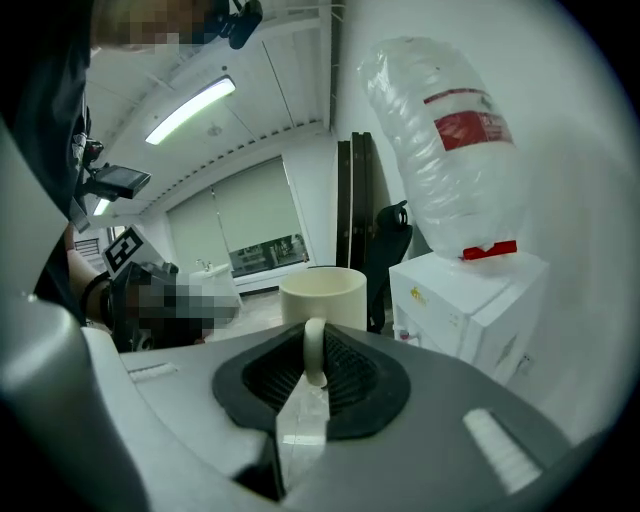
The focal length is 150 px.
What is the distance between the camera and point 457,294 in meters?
0.17

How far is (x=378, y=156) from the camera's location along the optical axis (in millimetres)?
1142

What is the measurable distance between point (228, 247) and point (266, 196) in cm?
132.0

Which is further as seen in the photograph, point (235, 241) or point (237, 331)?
point (235, 241)

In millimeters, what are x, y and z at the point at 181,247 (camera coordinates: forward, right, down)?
(2823, -3218, -87)

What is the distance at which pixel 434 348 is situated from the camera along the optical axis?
8.63 inches

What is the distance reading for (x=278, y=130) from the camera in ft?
7.20

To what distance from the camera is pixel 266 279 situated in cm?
286.8

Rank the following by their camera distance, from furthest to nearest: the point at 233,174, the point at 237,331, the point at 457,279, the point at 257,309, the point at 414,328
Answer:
the point at 233,174, the point at 257,309, the point at 237,331, the point at 414,328, the point at 457,279

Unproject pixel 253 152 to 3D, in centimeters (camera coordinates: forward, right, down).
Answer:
(234.7, -119.2, -180.3)

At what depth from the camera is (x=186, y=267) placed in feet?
9.52

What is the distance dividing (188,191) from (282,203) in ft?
7.07

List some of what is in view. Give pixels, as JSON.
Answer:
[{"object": "dispenser", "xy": [480, 300]}, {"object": "cup", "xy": [322, 293]}]

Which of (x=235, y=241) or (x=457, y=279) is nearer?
(x=457, y=279)

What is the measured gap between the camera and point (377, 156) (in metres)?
1.15

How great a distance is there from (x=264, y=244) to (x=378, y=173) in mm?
2369

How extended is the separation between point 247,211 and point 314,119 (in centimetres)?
209.5

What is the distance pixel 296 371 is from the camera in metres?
0.09
